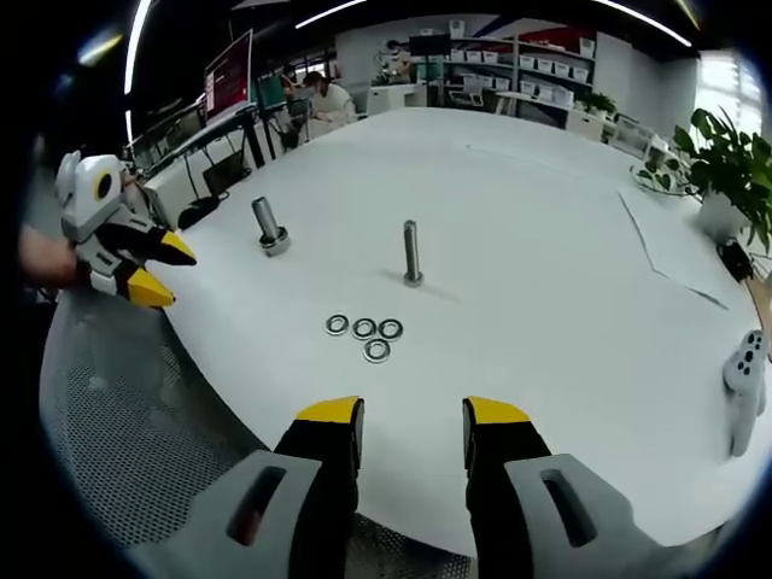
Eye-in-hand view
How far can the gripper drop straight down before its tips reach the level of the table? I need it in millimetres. ~32 millimetres.
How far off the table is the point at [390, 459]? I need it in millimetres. ~0 millimetres.
